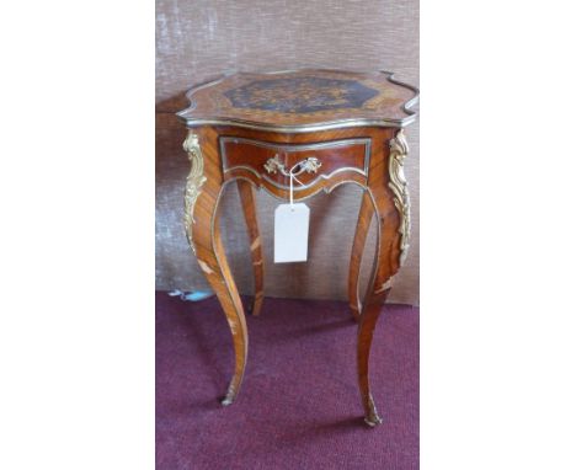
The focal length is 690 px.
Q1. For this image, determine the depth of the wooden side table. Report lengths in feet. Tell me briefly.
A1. I'd say 4.1 feet.

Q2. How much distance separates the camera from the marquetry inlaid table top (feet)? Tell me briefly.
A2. Its depth is about 4.5 feet.

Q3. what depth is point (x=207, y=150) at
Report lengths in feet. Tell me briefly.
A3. Estimated at 4.4 feet.

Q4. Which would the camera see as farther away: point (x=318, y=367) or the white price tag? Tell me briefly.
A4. I'd go with point (x=318, y=367).

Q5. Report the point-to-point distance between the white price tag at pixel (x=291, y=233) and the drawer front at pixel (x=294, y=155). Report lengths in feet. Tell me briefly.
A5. 0.5 feet or so.

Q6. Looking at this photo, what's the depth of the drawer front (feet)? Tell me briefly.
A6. I'd say 4.2 feet.

